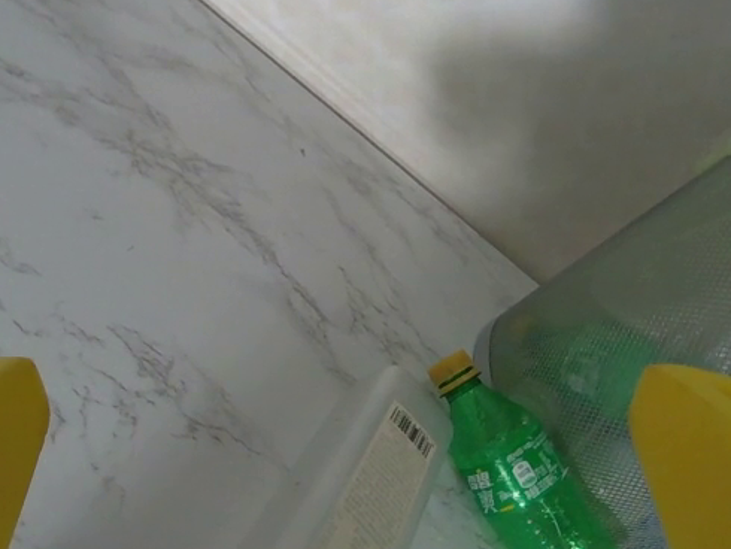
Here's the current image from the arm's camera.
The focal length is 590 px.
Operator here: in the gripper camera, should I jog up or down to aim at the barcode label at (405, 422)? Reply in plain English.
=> For the jaws to point directly at the barcode label at (405, 422), the camera frame direction is down.
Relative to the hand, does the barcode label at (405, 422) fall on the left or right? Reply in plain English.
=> To grasp the barcode label at (405, 422), the jaws have to slide right.
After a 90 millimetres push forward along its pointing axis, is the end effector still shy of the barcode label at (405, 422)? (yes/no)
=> Yes
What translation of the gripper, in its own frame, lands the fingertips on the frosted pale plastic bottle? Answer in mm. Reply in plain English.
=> Relative to the jaws and in their own frame, the frosted pale plastic bottle is 3 millimetres to the right, 155 millimetres down and 81 millimetres forward.
